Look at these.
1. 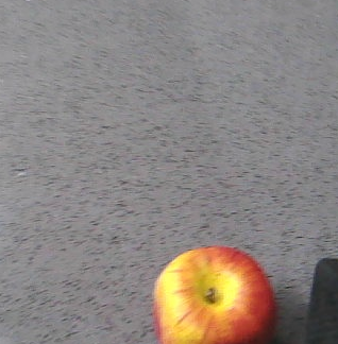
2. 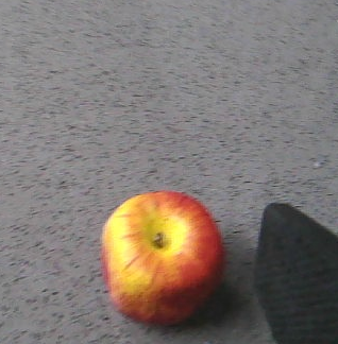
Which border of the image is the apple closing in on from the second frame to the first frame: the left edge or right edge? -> right edge
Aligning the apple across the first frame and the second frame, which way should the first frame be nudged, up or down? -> up
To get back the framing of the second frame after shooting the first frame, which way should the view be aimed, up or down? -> down
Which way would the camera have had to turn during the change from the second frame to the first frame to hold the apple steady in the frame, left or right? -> right
